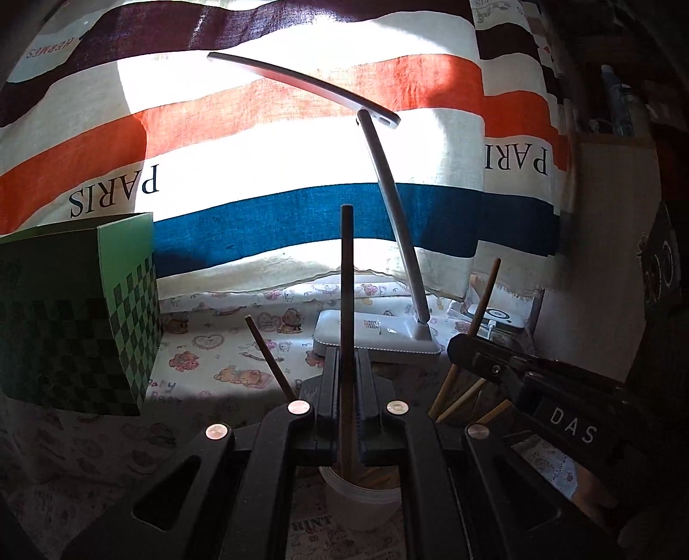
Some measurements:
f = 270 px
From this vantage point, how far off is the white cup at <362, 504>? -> Somewhere near 157 mm.
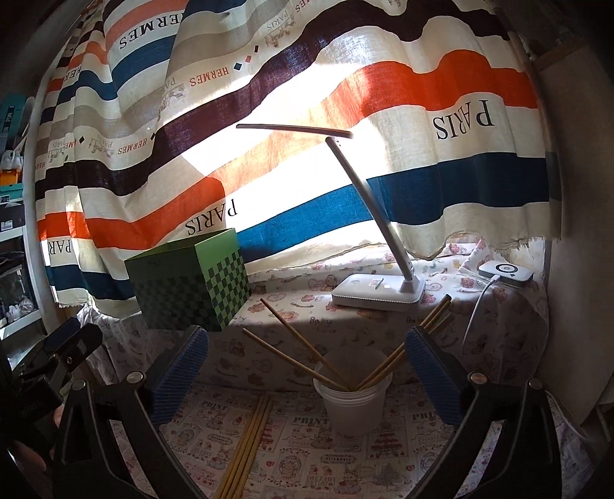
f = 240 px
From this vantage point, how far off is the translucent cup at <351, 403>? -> Somewhere near 222 mm.
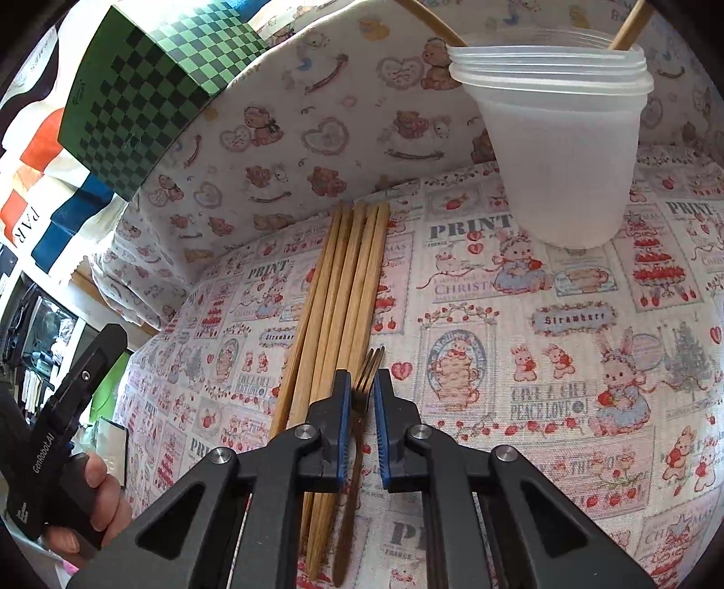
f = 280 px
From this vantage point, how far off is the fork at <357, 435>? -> Somewhere near 124 mm.
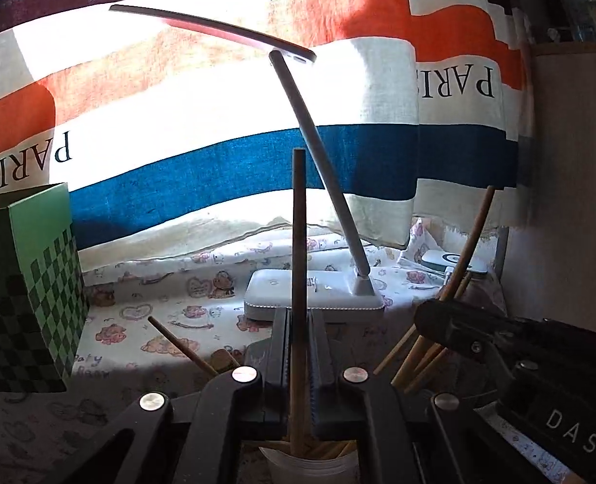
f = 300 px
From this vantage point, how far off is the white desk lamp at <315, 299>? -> Somewhere near 265 mm.
